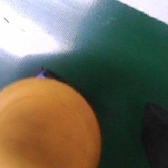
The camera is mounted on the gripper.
### Are my fingertips within 1 cm of the yellow button located at (38, 132)?
no

